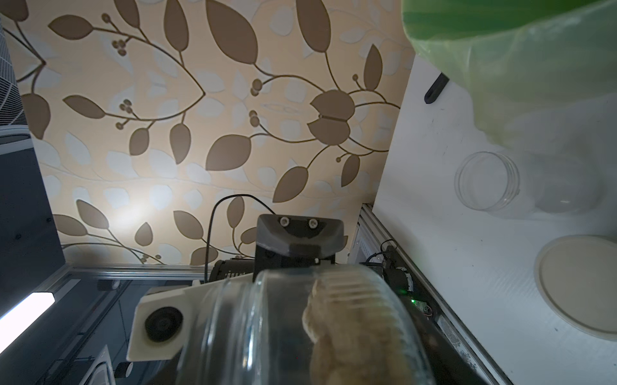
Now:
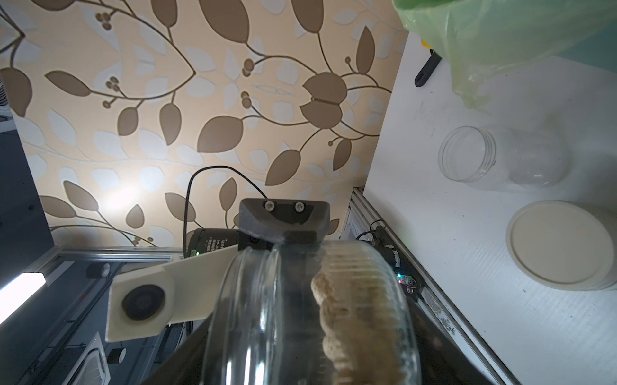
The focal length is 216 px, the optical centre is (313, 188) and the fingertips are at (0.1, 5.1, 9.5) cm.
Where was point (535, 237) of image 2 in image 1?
[568, 276]
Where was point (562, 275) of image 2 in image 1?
[599, 322]
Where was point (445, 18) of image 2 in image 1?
[467, 53]
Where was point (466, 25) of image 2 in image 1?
[491, 61]
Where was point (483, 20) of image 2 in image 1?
[511, 58]
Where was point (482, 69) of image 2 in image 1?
[507, 106]
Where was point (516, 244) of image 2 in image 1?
[545, 281]
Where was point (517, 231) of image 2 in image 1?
[547, 267]
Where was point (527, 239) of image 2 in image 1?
[558, 278]
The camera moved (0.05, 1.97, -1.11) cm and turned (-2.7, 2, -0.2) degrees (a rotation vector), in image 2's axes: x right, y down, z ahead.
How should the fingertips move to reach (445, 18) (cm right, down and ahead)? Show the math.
In image 1: (467, 53)
Lens distortion: small, but non-square pixels can throw off triangulation
Depth by eye ≈ 12.1 cm
Right of the camera ≈ 7.4 cm
Down from the camera ≈ -8.9 cm
From the fingertips = (right, down, depth) − fingertips = (7.4, -8.9, 12.1) − (0.1, 5.1, 9.5) = (7.3, -14.0, 2.6) cm
Would closing now pinch that exact spot? no
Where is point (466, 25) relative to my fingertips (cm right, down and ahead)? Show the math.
In image 1: (491, 61)
Lens distortion: small, but non-square pixels can throw off triangulation
Depth by eye ≈ 11.2 cm
Right of the camera ≈ 7.9 cm
Down from the camera ≈ -7.9 cm
From the fingertips = (right, down, depth) − fingertips = (7.9, -7.9, 11.2) − (0.1, 5.1, 9.5) = (7.8, -13.0, 1.7) cm
Would closing now pinch that exact spot? no
